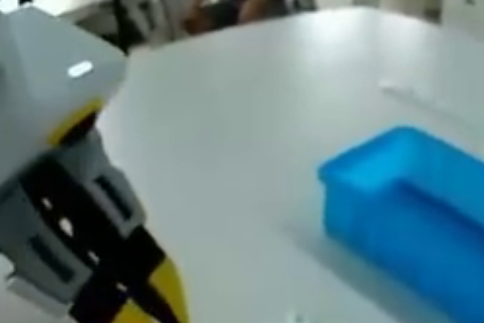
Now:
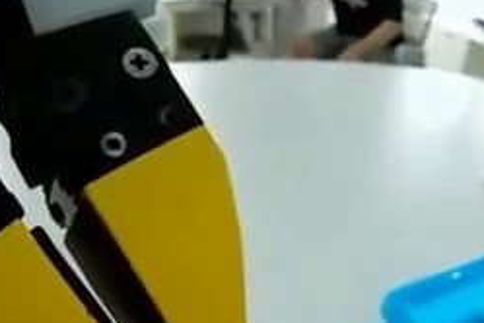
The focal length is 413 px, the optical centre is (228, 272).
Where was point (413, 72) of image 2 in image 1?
[307, 18]
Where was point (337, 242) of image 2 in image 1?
[276, 159]
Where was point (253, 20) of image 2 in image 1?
[143, 10]
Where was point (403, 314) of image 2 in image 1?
[332, 175]
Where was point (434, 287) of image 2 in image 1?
[350, 158]
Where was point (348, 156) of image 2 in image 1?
[266, 99]
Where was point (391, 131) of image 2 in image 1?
[295, 71]
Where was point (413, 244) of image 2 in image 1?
[333, 146]
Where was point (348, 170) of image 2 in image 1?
[269, 109]
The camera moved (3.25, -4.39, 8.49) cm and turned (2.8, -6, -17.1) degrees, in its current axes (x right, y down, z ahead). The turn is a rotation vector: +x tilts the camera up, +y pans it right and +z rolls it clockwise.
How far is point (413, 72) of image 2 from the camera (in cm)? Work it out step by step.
Match in image 1: (307, 18)
Lens distortion: too large to triangulate
Depth ≈ 77.0 cm
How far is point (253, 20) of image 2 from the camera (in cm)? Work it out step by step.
Match in image 1: (143, 10)
Lens distortion: too large to triangulate
Depth ≈ 184.1 cm
